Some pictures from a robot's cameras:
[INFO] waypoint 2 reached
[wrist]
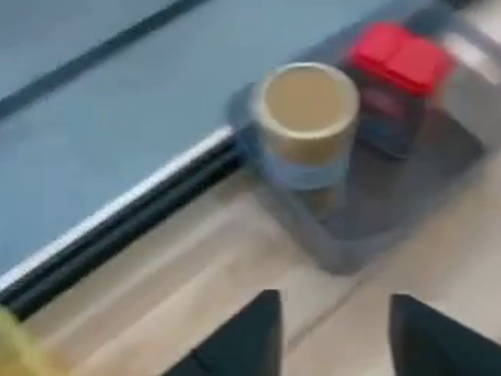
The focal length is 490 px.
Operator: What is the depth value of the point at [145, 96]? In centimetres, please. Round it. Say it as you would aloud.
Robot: one hundred fifty-nine centimetres
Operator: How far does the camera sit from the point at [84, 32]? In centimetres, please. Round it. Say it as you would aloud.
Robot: one hundred seventy-two centimetres
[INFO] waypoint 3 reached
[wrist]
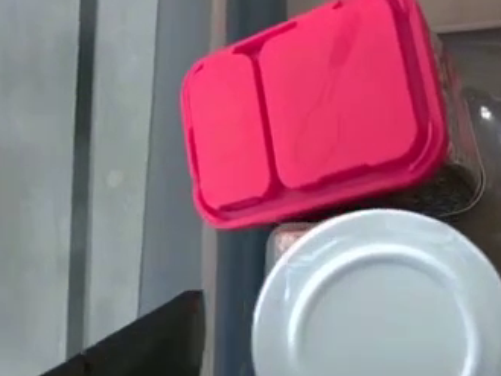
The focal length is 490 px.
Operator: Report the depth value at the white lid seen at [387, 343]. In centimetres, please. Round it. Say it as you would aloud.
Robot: eight centimetres
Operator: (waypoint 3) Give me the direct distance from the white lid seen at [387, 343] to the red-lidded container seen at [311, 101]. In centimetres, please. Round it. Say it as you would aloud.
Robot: six centimetres
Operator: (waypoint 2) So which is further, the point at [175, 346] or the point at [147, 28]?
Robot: the point at [147, 28]
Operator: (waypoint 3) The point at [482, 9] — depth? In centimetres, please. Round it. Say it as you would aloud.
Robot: eighteen centimetres
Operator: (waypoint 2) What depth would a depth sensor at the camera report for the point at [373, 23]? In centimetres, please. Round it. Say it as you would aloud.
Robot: thirty-seven centimetres
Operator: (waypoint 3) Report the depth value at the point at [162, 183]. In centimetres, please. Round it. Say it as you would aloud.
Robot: twenty-four centimetres
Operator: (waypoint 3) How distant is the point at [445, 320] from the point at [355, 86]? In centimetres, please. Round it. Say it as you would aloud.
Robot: five centimetres
